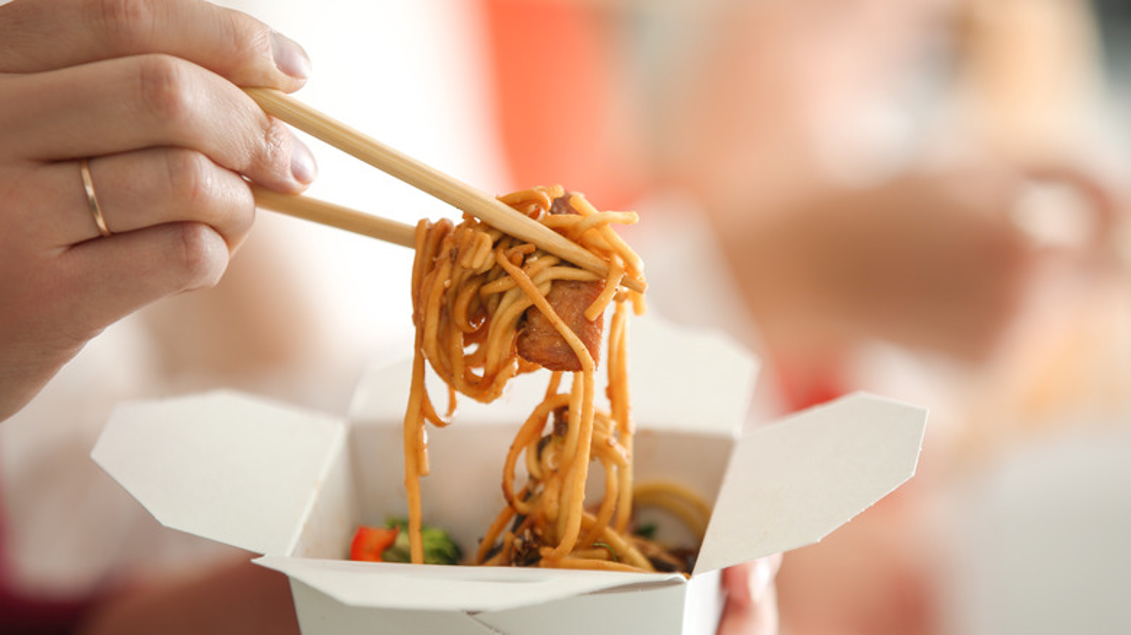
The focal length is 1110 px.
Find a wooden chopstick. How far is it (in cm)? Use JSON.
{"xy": [427, 179], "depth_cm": 27.3}
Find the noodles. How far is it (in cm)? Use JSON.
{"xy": [487, 355], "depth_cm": 28.4}
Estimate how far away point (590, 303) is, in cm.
27.5
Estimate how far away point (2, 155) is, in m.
0.251
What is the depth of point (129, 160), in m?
0.253
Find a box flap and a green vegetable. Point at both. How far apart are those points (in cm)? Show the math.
Box flap: pixel (453, 584), depth ~ 24.2 cm
Green vegetable: pixel (431, 544), depth ~ 32.0 cm
Offset in the image plane ~ 1.6 cm
Depth offset = 32.0 - 24.2 = 7.8 cm
Distance = sqrt(offset in the image plane**2 + depth offset**2) = sqrt(1.6**2 + 7.8**2) = 8.0 cm
